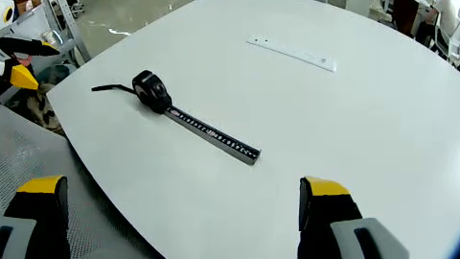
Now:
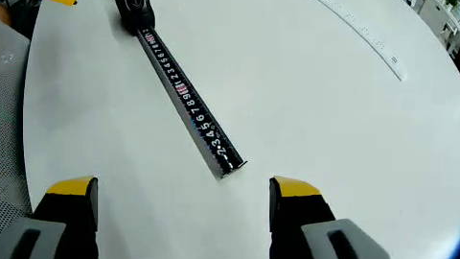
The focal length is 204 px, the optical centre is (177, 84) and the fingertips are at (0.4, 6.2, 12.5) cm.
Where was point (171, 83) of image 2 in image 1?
[204, 133]
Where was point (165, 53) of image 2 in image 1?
[189, 118]
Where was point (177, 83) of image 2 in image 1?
[207, 131]
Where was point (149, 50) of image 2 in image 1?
[179, 120]
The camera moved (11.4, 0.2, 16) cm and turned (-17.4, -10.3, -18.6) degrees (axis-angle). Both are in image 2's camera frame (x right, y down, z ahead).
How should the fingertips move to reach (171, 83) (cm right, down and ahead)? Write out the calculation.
Same point in image 1: (204, 133)
Lens distortion: small
Without the rotation = (204, 133) rotated by (17.4, 10.3, 18.6) degrees = (233, 84)
Shift in x = 233 - 171 = 62 px
Pixels from centre = 233 - 177 = 56 px
Depth = (focal length · move right - pixels from centre · move ahead) / shift = (204 · 11.4 - 56 · 16) / 62 = (2325.6 - 896) / 62 = 1429.6 / 62 = 23.1 cm
Right of the camera = (x - centre x) · depth / focal length = (171 - 177) · 23.1 / 204 = -0.7 cm
Down from the camera = (y - centre y) · depth / focal length = (83 - 84) · 23.1 / 204 = -0.1 cm
Offset = (right, down, depth) - fingertips = (-0.7, -0.1, 23.1) - (0.4, 6.2, 12.5) = (-1.1, -6.3, 10.6) cm
Between the fingers? no
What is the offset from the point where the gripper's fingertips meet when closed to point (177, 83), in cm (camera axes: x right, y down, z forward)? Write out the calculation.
Same point in image 1: (207, 131)
Lens distortion: small
Without the rotation = (207, 131) rotated by (17.4, 10.3, 18.6) degrees = (237, 83)
Shift in x = 237 - 177 = 60 px
Pixels from centre = 237 - 177 = 60 px
Depth = (focal length · move right - pixels from centre · move ahead) / shift = (204 · 11.4 - 60 · 16) / 60 = (2325.6 - 960) / 60 = 1365.6 / 60 = 22.8 cm
Right of the camera = (x - centre x) · depth / focal length = (177 - 177) · 22.8 / 204 = 0.0 cm
Down from the camera = (y - centre y) · depth / focal length = (83 - 84) · 22.8 / 204 = -0.1 cm
Offset = (right, down, depth) - fingertips = (0.0, -0.1, 22.8) - (0.4, 6.2, 12.5) = (-0.4, -6.3, 10.3) cm
Between the fingers? no
